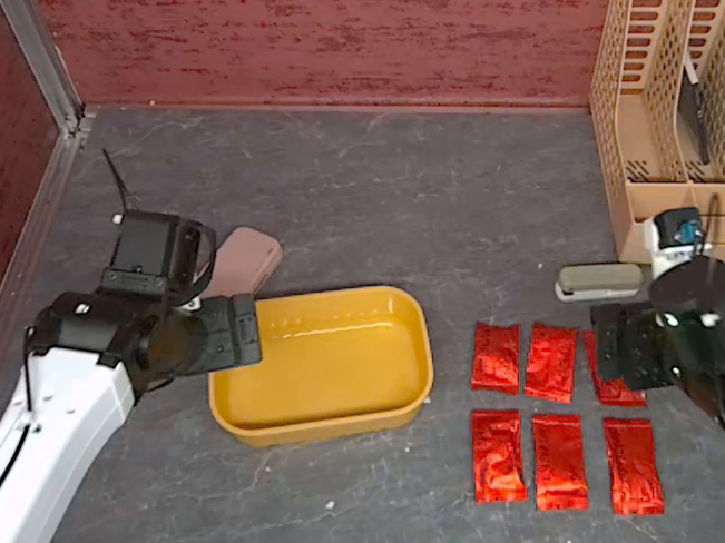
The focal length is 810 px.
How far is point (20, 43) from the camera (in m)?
1.131
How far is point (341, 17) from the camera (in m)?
1.140
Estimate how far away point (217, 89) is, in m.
1.240
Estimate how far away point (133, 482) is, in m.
0.881
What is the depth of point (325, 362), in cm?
97.1
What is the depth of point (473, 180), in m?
1.155
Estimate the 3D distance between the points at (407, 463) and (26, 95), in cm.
75.8
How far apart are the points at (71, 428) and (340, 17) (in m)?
0.761
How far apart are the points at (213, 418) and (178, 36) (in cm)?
57.8
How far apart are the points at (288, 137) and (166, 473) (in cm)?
51.5
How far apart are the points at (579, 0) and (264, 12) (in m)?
0.441
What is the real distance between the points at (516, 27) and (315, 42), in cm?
29.1
